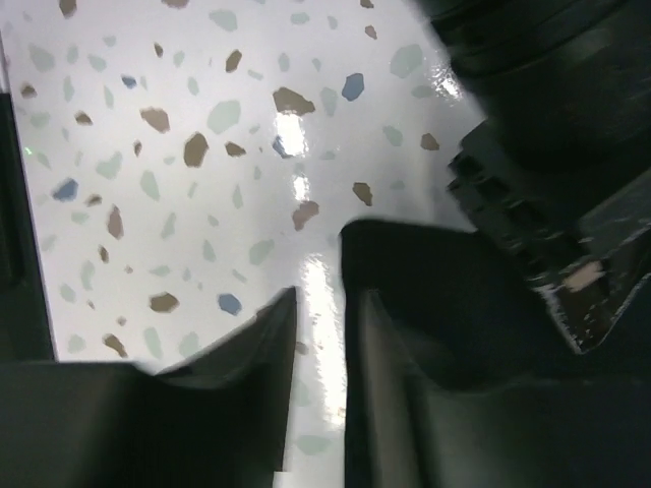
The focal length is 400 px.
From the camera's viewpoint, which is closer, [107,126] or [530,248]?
[530,248]

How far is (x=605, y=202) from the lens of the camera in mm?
106

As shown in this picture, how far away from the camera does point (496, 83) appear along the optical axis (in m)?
0.105

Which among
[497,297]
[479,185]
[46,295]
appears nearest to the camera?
[479,185]

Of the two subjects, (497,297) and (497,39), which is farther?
(497,297)

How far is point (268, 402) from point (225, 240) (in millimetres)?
167

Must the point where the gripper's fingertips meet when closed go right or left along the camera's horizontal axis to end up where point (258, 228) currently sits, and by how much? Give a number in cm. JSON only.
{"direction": "left", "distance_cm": 4.3}

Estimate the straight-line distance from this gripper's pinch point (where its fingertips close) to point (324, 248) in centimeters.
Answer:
8.3

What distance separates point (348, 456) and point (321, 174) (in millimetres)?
162

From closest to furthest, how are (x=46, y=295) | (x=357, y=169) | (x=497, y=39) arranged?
(x=497, y=39) < (x=357, y=169) < (x=46, y=295)

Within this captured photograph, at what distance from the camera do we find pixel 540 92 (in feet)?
0.332

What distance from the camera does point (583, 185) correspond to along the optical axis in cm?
11.1

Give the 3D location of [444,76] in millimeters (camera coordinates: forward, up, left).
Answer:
(213, 93, -59)

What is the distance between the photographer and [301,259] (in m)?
0.234

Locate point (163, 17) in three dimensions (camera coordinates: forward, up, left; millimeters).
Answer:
(245, 144, 106)

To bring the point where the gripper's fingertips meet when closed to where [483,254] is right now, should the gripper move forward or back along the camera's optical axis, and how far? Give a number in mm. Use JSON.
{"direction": "forward", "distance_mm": 52}

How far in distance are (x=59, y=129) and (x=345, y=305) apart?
8.81 inches

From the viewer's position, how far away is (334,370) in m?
0.232

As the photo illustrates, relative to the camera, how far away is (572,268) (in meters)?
0.120

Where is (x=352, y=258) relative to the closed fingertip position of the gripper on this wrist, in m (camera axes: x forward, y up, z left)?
(0.073, 0.013, -0.012)

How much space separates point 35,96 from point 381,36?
23.4cm

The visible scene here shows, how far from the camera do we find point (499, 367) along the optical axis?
7.64 inches

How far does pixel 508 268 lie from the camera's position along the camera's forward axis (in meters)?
0.197

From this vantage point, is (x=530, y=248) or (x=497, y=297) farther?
(x=497, y=297)

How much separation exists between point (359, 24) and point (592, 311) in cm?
18.5

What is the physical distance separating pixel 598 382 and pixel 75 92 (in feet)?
1.048

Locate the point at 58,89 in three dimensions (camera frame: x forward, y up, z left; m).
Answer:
(0.263, 0.107, 0.183)
